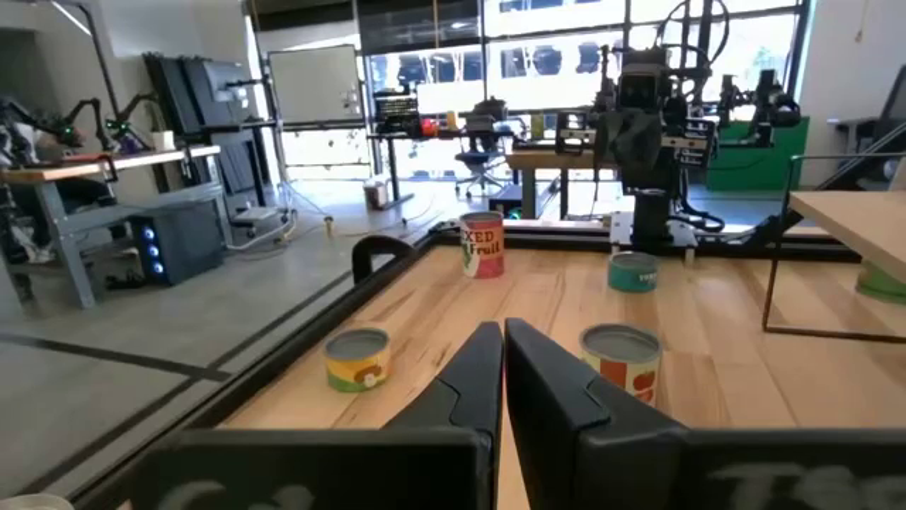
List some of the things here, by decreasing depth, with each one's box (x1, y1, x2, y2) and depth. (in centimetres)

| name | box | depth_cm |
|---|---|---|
| whiteboard | [269, 45, 364, 125] | 439.2 |
| office chair | [454, 120, 504, 198] | 404.8 |
| black computer tower | [130, 203, 225, 286] | 308.9 |
| black computer tower | [488, 184, 522, 218] | 274.5 |
| red fruit can | [460, 211, 504, 279] | 65.7 |
| teal can | [609, 252, 658, 293] | 58.8 |
| yellow can | [326, 329, 391, 392] | 42.0 |
| red fruit can | [580, 324, 663, 404] | 35.8 |

